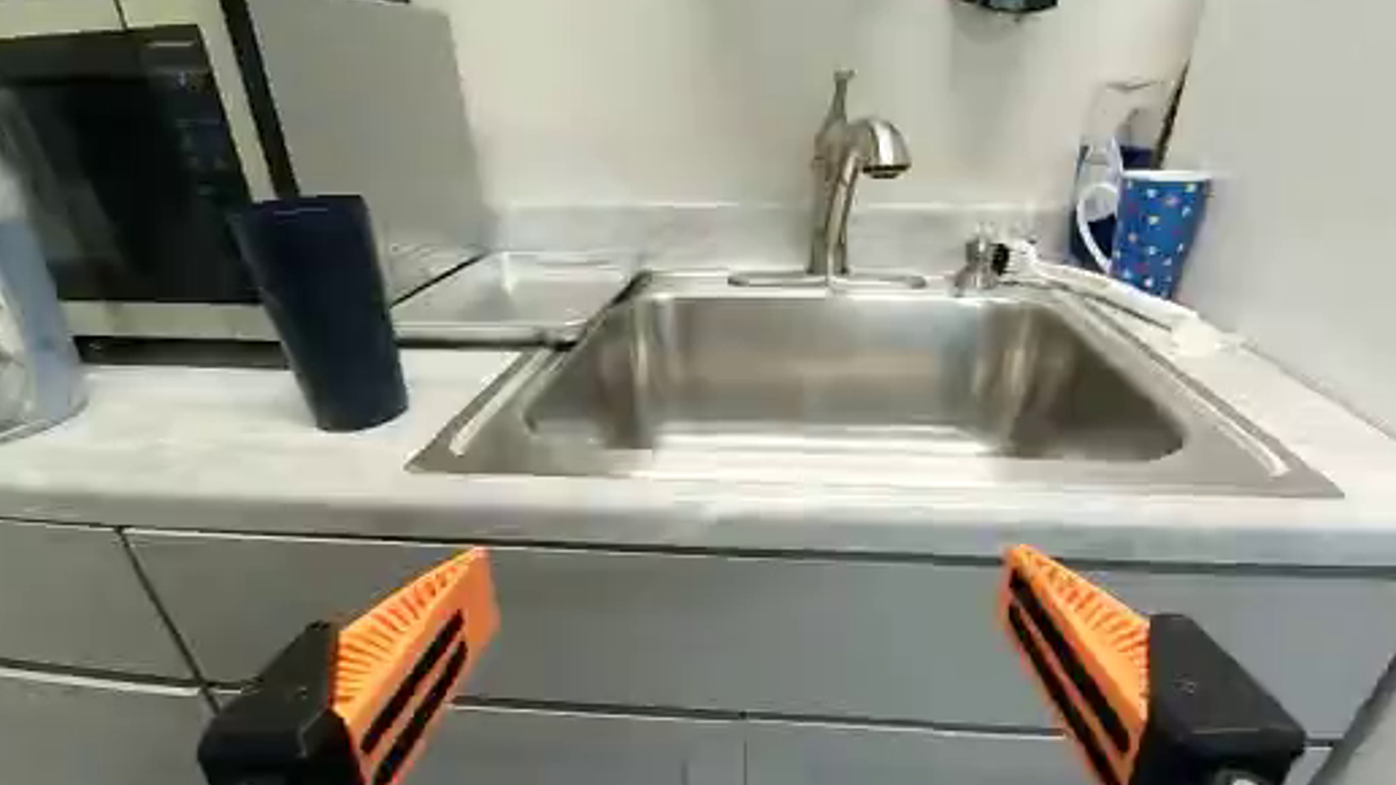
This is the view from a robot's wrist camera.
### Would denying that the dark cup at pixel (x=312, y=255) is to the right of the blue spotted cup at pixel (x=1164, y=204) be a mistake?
no

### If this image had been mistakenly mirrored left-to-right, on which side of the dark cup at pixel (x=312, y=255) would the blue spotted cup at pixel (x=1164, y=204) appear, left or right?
left

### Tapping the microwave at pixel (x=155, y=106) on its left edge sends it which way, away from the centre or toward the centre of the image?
toward the centre

